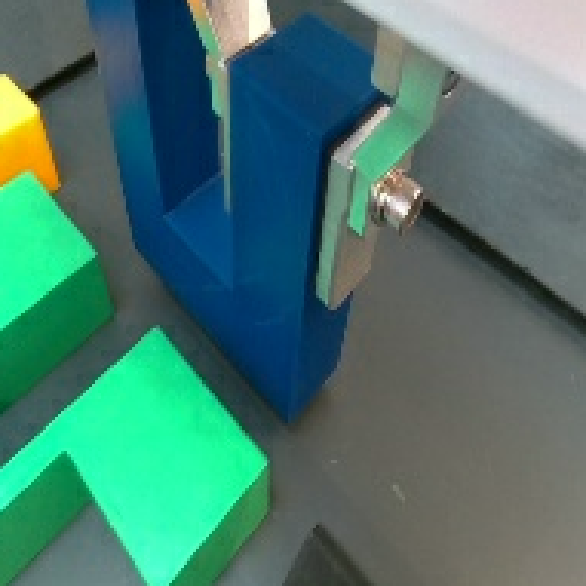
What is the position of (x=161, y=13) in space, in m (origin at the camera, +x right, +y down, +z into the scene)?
(-0.042, -0.066, 0.152)

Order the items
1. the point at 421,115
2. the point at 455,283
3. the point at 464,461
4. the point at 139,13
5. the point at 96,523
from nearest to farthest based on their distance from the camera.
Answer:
1. the point at 421,115
2. the point at 139,13
3. the point at 96,523
4. the point at 464,461
5. the point at 455,283

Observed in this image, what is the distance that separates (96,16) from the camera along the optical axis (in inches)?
6.35

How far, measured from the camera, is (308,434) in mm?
191

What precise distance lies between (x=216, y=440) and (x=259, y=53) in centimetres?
8.9

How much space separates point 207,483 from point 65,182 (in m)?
0.18

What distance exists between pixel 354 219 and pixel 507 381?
0.403 ft

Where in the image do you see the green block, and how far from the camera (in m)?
(53, 427), 0.154 m

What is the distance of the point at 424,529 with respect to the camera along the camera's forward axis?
17.4 cm

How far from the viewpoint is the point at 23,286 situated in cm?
18.4

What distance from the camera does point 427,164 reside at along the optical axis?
253mm

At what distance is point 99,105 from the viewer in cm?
30.2

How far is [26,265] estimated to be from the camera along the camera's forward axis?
7.49 inches

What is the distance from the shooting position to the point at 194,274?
189mm

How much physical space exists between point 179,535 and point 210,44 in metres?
0.10

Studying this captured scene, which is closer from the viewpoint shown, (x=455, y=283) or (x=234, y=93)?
(x=234, y=93)

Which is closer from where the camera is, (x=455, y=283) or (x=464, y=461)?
(x=464, y=461)

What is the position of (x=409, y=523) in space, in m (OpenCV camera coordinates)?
(0.042, 0.063, 0.174)
